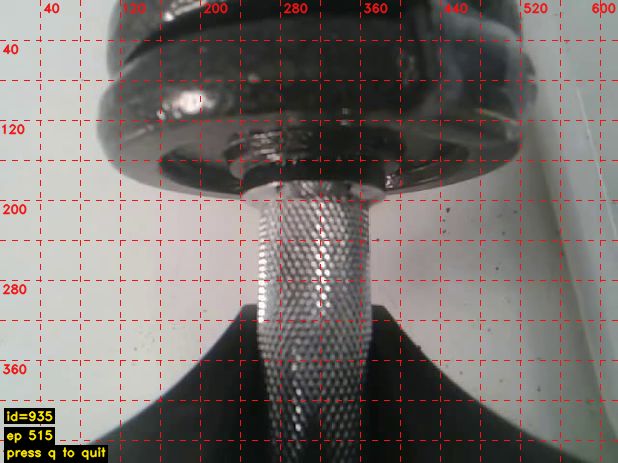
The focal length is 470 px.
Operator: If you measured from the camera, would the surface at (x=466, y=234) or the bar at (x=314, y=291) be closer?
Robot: bar at (x=314, y=291)
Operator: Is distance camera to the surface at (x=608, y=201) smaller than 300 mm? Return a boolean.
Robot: True
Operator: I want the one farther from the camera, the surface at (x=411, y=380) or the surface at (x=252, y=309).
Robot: surface at (x=252, y=309)
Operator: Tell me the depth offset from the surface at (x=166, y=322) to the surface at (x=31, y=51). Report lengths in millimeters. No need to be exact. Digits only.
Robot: 29
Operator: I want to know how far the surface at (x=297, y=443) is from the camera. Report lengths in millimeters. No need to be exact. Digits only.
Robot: 81
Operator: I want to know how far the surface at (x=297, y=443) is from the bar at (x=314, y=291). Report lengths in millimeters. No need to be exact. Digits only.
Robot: 26
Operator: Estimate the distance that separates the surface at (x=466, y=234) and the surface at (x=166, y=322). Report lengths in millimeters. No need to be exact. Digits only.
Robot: 107
